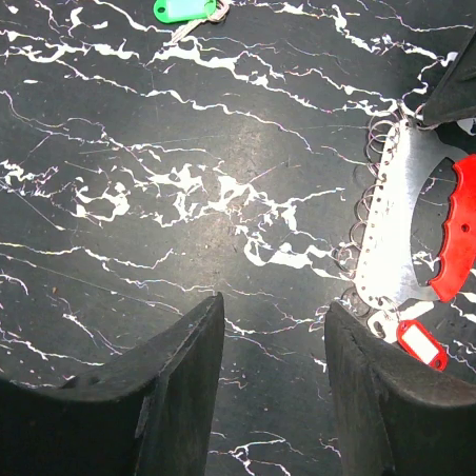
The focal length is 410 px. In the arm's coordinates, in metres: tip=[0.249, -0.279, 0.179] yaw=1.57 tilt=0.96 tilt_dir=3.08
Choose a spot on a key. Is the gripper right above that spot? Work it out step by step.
Key: at (215, 20)
Going straight down, the gripper lands at: (256, 300)
Offset right in the picture ≈ -0.033 m
Offset up in the picture ≈ 0.217 m
Picture right, in the arm's axes = (cos(yaw), sin(yaw)) = (cos(1.57), sin(1.57)) = (0.001, 1.000)
Picture up, in the arm's axes = (-sin(yaw), cos(yaw)) = (-1.000, 0.001)
Move = offset right × picture right + offset up × picture up = -0.033 × (0.001, 1.000) + 0.217 × (-1.000, 0.001) = (-0.217, -0.033) m
Target = tip + move = (0.249, -0.279) + (-0.217, -0.033) = (0.032, -0.312) m
Distance to move = √((-0.217)² + (-0.033)²) = 0.219 m
Lined up (within 0.02 m)? 0.219 ≥ 0.02, so no
